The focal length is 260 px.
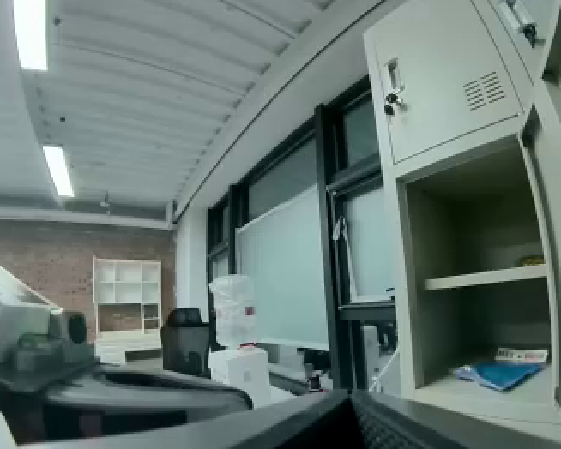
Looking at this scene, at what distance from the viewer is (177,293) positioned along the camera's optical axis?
167.37 inches

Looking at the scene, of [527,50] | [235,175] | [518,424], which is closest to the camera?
[518,424]

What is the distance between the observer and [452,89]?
15.86 inches

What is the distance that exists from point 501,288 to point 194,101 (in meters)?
2.691

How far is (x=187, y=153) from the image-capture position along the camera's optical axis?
3227 mm

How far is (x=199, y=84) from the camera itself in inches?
86.90

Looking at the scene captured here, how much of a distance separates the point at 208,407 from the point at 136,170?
3928 millimetres

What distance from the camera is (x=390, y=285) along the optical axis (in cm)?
130.1

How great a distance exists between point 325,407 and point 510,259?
783 mm

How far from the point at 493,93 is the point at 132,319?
4.888 metres

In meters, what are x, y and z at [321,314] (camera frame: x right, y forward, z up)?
(0.273, 1.738, -0.631)

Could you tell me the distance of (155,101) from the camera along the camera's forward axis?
2.340 metres

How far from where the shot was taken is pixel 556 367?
7.28 inches

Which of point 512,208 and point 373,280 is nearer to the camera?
point 512,208

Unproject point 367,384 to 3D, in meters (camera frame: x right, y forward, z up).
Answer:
(0.547, 1.467, -1.079)

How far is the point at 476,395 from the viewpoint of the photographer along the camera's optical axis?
288 millimetres

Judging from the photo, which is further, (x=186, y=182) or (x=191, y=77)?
(x=186, y=182)

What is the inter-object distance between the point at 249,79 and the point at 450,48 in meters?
2.080

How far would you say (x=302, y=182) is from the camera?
222.1 centimetres

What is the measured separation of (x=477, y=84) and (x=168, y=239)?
484.2 cm

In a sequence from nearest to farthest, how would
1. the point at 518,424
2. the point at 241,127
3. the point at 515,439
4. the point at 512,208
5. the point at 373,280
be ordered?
the point at 515,439, the point at 518,424, the point at 512,208, the point at 373,280, the point at 241,127

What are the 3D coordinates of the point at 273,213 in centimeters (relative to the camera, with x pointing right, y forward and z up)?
(-6.7, 250.0, 10.6)

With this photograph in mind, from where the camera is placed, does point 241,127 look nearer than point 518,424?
No
